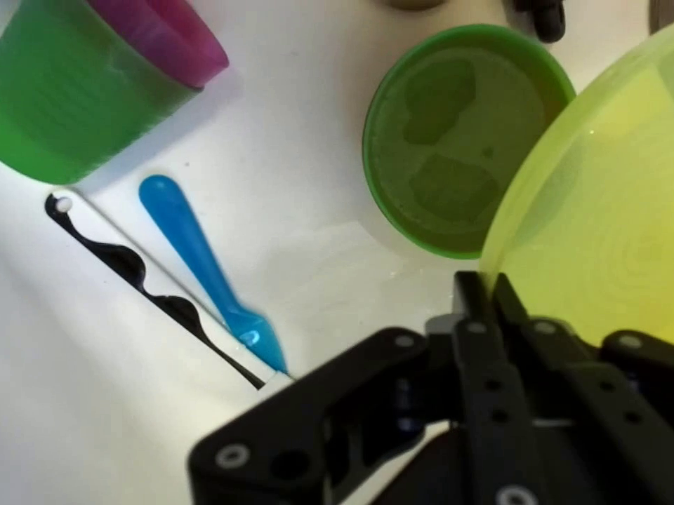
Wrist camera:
am i right that pixel column 25, row 173 is further from camera than pixel column 180, row 355
Answer: No
At which pixel can you see a tilted yellow plate, and how far away, in centimeters?
Answer: column 661, row 211, 18.3 centimetres
